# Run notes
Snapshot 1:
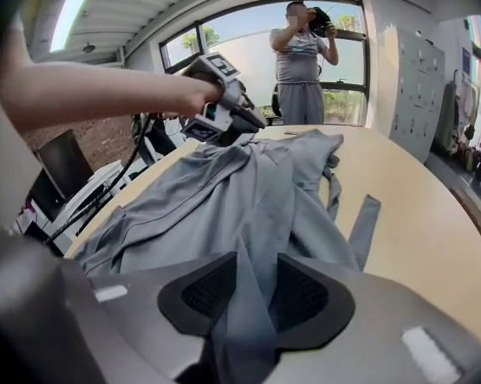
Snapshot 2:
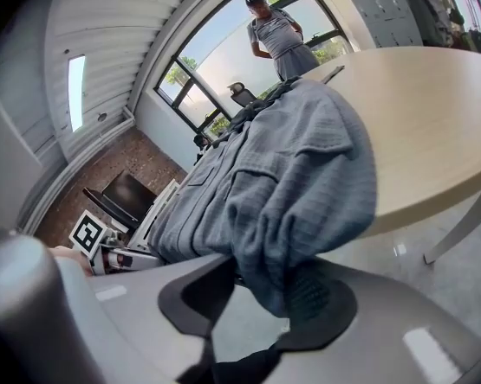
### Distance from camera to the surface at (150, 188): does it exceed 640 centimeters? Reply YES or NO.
NO

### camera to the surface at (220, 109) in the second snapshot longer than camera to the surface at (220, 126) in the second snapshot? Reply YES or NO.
NO

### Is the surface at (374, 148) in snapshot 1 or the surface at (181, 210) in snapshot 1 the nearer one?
the surface at (181, 210) in snapshot 1

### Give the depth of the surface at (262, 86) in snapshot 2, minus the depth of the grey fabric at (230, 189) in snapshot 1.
169.6 centimeters

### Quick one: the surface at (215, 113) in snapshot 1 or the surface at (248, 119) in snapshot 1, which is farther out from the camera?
the surface at (248, 119) in snapshot 1

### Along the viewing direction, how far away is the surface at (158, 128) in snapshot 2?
around 279.4 centimeters

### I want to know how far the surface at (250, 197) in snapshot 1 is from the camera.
around 19.9 centimeters

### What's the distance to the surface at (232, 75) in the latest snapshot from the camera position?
around 188.9 centimeters

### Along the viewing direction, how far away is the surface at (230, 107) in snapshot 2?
around 234.6 centimeters

